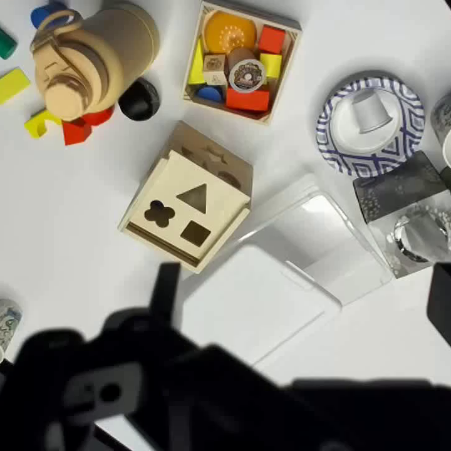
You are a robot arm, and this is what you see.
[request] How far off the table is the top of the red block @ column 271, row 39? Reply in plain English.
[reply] It reaches 0.034 m.
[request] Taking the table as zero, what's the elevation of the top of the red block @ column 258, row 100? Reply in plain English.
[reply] It reaches 0.047 m.
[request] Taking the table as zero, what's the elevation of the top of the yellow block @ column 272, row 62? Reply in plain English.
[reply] Its top is 0.038 m up.
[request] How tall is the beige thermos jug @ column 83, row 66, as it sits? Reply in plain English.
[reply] Its top is 0.266 m up.
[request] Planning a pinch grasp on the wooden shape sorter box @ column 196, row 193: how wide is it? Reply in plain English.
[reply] Something like 0.144 m.
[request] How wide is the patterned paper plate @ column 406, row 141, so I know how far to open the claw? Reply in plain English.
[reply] Around 0.153 m, I'd say.
